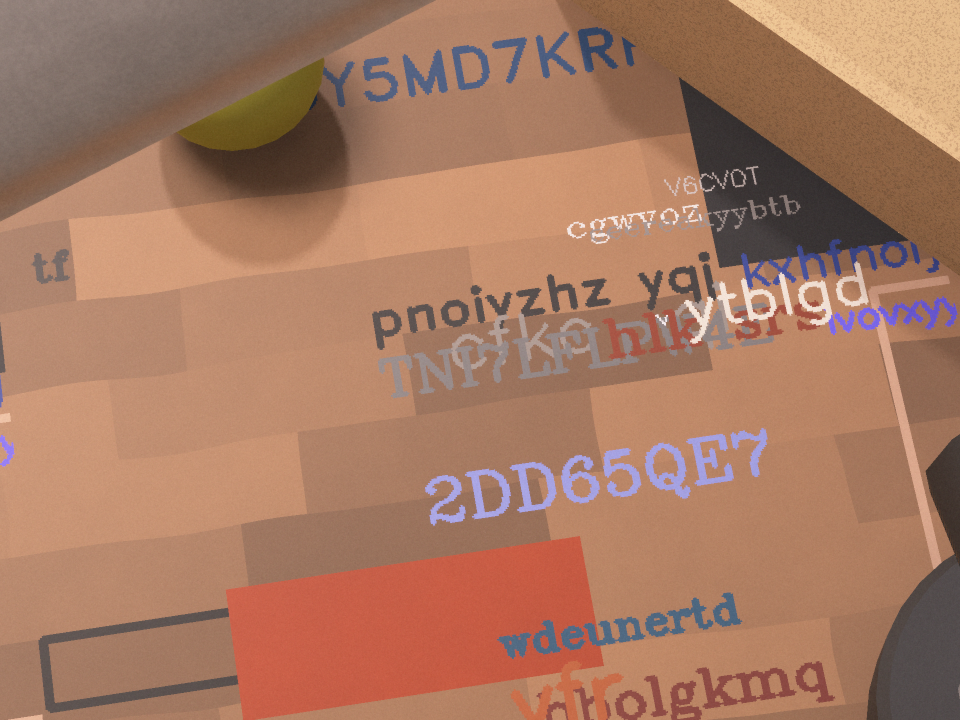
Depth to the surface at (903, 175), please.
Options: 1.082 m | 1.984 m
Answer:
1.082 m
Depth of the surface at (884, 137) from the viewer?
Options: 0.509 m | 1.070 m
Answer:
1.070 m
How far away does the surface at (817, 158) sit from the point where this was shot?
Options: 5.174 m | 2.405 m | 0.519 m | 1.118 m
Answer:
1.118 m
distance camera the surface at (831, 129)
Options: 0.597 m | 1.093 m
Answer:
1.093 m
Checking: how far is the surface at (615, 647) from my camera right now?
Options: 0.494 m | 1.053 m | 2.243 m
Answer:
1.053 m
